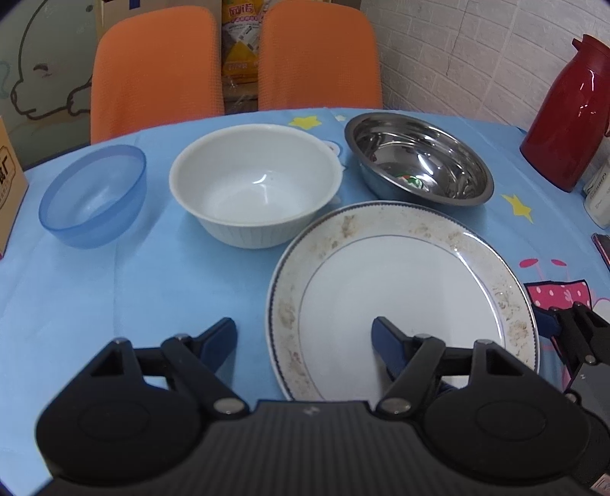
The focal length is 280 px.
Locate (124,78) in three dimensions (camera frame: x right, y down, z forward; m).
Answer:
(-0.471, -0.437, 0.483)

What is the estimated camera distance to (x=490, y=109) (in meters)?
0.543

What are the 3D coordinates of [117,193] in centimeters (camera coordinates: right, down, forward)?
(-18.0, -5.5, 21.0)

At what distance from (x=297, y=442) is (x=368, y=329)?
0.125m

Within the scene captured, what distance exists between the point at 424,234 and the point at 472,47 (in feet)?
2.291

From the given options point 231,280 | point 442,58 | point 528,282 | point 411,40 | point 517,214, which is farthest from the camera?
point 411,40

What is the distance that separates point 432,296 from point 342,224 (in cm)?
8.0

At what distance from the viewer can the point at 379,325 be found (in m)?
0.136

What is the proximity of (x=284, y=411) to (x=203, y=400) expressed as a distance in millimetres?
21

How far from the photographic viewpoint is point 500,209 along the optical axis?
0.268m

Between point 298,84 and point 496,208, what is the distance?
0.625 m

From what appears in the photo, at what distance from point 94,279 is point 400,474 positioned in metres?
0.212

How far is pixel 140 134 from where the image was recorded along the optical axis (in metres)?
0.272

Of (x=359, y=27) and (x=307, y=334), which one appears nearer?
(x=307, y=334)

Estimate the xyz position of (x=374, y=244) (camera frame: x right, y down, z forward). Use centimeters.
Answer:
(4.2, -0.7, 19.5)

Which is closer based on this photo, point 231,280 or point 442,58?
point 231,280

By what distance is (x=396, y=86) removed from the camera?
859 mm

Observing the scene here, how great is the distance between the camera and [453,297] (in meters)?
0.183

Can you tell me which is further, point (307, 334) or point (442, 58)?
point (442, 58)

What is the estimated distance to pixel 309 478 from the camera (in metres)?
0.039

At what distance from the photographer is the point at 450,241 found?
0.645ft

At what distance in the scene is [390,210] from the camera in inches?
7.71

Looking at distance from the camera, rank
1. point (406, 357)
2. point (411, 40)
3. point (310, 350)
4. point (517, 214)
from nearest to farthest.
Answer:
point (406, 357)
point (310, 350)
point (517, 214)
point (411, 40)
